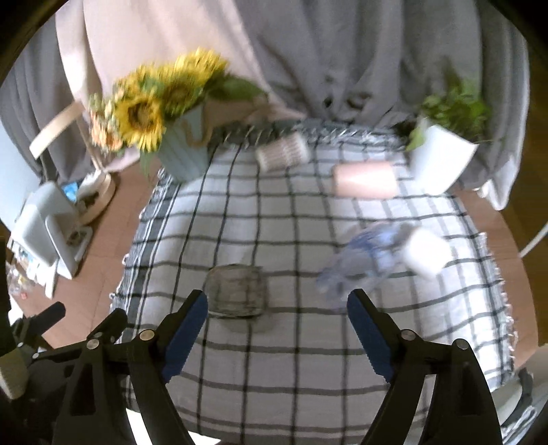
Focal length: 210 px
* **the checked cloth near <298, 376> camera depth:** 8.3 in
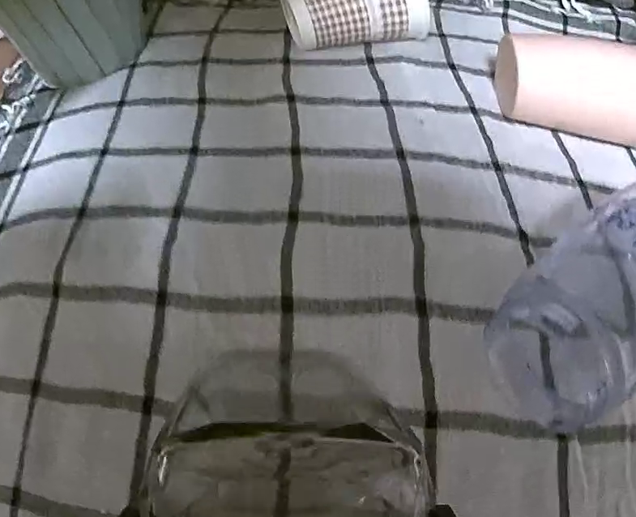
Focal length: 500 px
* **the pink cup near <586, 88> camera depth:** 10.5 in
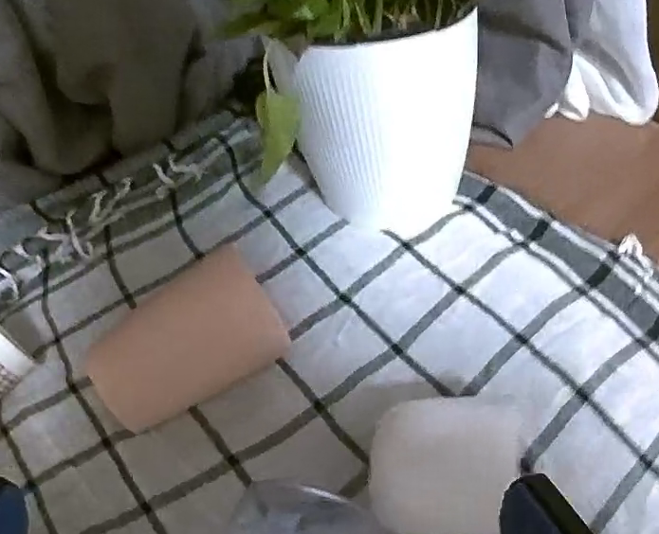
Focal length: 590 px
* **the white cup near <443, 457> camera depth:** 9.2 in
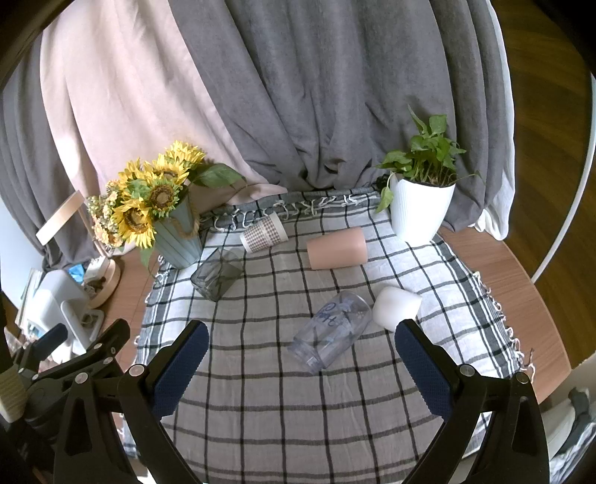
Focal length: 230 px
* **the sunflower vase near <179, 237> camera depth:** 17.5 in
